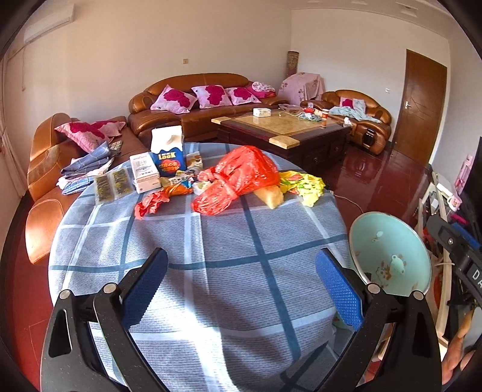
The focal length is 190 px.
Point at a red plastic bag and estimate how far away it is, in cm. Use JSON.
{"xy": [241, 178], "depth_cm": 30.9}
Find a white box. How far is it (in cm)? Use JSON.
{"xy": [145, 172], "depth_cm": 36.0}
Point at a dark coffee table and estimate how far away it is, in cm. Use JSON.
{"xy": [286, 130], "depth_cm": 125.4}
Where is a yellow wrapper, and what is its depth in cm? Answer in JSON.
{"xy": [304, 184], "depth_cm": 31.5}
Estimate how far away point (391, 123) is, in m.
2.420
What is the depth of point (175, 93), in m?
1.965
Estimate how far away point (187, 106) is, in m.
1.996
